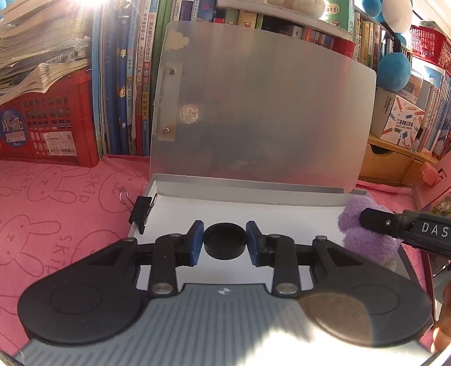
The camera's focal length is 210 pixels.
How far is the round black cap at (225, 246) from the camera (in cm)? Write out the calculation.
Physical span ≈ 2.6 cm
Edges: (225, 222), (225, 260)
Apparent span = 260 − 222 = 38 px
Depth = focal length × physical span ÷ apparent span = 210 × 2.6 ÷ 38 = 14.4 cm
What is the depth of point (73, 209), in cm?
20.5
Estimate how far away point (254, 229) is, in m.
0.123
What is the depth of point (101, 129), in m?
0.264
